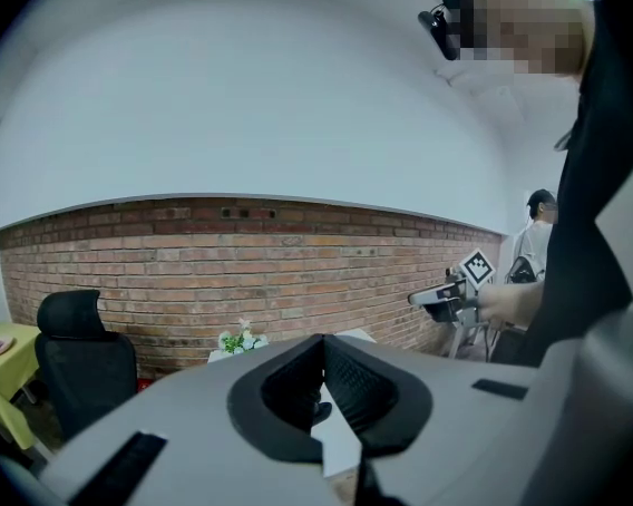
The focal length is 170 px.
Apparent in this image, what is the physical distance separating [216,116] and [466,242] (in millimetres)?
2047

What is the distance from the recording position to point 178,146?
436 millimetres

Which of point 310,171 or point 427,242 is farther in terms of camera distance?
point 427,242

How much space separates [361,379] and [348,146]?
2.614 ft

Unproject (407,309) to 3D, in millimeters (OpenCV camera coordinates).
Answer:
(639, 397, 1066)

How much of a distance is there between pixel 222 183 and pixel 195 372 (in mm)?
606

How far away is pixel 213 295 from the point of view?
660mm

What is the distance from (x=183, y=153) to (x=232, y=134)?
189 mm

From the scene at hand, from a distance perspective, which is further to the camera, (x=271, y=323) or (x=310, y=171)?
(x=271, y=323)

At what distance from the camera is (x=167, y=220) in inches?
22.30

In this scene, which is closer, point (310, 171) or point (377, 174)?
point (310, 171)

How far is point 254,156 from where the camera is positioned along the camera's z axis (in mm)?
536

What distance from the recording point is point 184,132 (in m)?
0.434

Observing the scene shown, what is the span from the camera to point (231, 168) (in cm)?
51.4

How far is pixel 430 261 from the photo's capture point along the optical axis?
1110 mm

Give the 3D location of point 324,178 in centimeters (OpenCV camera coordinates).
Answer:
(3.3, -29.6, 63.5)

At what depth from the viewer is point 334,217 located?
2.685 ft

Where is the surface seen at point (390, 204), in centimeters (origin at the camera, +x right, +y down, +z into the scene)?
(35.9, -23.6, 75.9)

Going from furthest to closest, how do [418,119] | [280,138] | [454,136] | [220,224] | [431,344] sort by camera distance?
[431,344] > [454,136] > [418,119] > [220,224] > [280,138]

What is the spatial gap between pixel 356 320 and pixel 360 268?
0.311 meters

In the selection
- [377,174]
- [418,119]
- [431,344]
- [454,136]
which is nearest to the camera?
[377,174]

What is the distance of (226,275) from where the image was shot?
0.675 metres

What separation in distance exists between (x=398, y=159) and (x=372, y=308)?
0.845m
